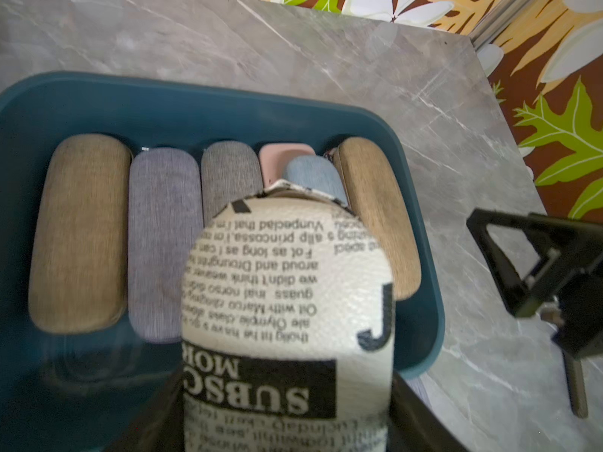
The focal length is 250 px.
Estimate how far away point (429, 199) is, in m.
0.368
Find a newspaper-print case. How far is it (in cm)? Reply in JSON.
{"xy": [282, 272], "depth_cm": 6.1}
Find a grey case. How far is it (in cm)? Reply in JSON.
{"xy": [228, 173], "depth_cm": 24.3}
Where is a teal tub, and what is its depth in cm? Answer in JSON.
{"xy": [21, 101], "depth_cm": 18.6}
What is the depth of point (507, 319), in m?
0.350
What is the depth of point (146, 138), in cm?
25.2
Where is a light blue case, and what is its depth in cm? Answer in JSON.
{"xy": [315, 176], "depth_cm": 24.2}
